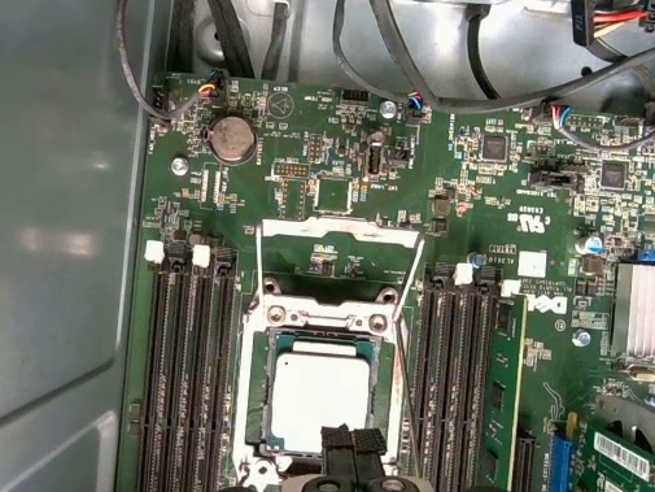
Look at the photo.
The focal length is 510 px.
The straight-line distance between the cpu cover at (x=340, y=231) and the point at (x=71, y=351) is 12.2 cm.
Ranking the point at (x=212, y=379) and the point at (x=27, y=235) by depth, the farther comes out as the point at (x=212, y=379).
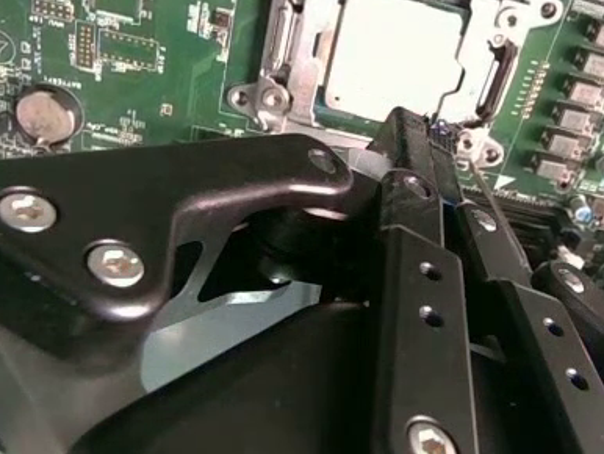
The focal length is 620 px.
The straight-line distance between the point at (x=474, y=63) and the cpu cover at (x=279, y=13) is 6.6 cm.
Ranking the point at (x=474, y=63) and the point at (x=598, y=390) by depth, the farther comes out as the point at (x=474, y=63).
